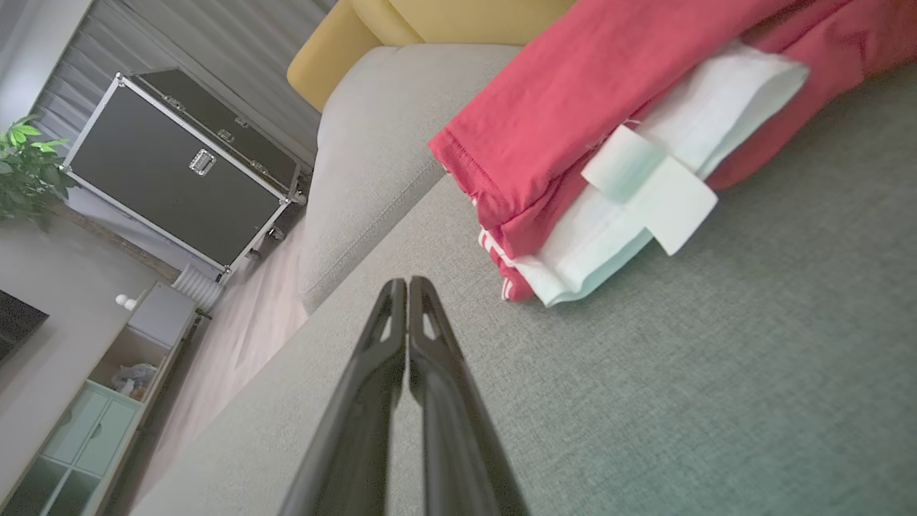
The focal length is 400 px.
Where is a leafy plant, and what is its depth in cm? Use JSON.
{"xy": [10, 170], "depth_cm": 246.6}
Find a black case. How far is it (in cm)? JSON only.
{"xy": [188, 170], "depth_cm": 244.2}
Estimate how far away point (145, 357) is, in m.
2.566
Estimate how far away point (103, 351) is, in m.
2.256
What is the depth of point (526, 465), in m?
0.155
